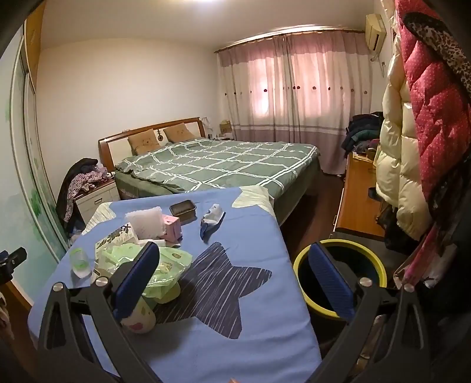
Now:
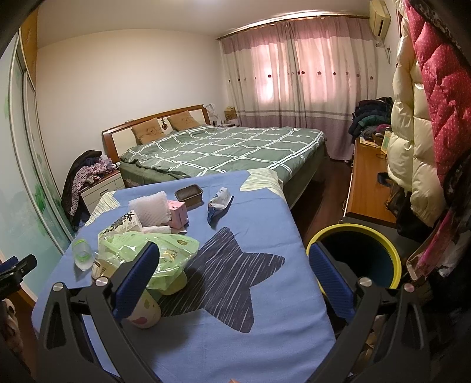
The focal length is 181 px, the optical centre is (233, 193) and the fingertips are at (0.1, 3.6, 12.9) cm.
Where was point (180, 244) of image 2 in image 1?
[174, 257]
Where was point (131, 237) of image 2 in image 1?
[129, 250]
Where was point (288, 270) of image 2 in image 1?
[275, 283]
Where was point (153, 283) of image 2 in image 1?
[150, 292]
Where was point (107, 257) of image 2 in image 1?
[107, 267]
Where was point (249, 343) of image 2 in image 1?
[238, 349]
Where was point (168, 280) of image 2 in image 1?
[163, 289]
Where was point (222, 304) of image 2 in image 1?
[212, 313]
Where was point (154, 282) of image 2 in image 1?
[150, 292]
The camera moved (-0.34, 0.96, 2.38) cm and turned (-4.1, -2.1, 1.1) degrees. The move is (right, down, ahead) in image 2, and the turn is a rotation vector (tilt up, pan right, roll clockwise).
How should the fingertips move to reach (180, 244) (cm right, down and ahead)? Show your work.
Same point in image 1: (174, 257)
Lens distortion: small
Corrected for the turn = (174, 257) rotated by (4.1, 2.1, -1.1) degrees = (184, 243)
Shift in x = 184 - 180 = 4 px, too small to triangulate
Estimated depth ≈ 25.8 cm
Right of the camera ≈ -8.0 cm
Down from the camera ≈ 7.7 cm
Offset = (right, down, depth) - fingertips = (-8.0, 7.7, 25.8) - (0.1, 3.6, 12.9) = (-8.1, 4.1, 12.9) cm
Between the fingers? no
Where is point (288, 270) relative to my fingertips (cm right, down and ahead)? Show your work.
Same point in image 1: (275, 283)
Lens distortion: too large to triangulate
Estimated depth ≈ 26.7 cm
Right of the camera ≈ 9.0 cm
Down from the camera ≈ 12.7 cm
Offset = (right, down, depth) - fingertips = (9.0, 12.7, 26.7) - (0.1, 3.6, 12.9) = (8.9, 9.1, 13.8) cm
Between the fingers? no
